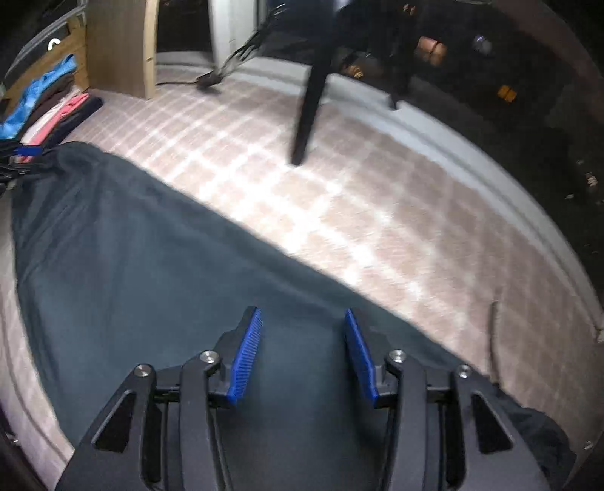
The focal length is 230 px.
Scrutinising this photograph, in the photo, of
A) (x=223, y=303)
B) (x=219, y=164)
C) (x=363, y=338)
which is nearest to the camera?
(x=363, y=338)

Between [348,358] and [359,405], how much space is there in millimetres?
30

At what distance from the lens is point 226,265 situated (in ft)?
0.478

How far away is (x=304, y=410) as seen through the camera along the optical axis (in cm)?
10.7

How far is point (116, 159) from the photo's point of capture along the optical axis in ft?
0.642

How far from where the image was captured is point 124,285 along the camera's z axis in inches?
5.33

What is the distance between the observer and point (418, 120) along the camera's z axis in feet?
0.793

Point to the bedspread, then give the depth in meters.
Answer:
(188, 277), 0.141 meters

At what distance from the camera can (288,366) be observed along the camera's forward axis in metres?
0.118

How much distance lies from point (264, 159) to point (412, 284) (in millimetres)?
165

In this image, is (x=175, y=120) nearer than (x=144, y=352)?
No

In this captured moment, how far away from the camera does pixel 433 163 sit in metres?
0.219

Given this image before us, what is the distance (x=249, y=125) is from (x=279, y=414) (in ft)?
0.861

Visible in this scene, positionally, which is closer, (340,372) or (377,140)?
(340,372)

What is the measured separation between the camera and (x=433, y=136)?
0.237m

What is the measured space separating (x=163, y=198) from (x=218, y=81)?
0.756 ft

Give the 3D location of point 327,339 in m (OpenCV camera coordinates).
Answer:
(0.015, 0.049, 0.126)

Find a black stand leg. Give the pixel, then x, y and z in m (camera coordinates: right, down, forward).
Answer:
(313,94), at (0.010, -0.118, 0.145)

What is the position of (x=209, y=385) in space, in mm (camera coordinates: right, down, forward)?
(-31, 46, 66)
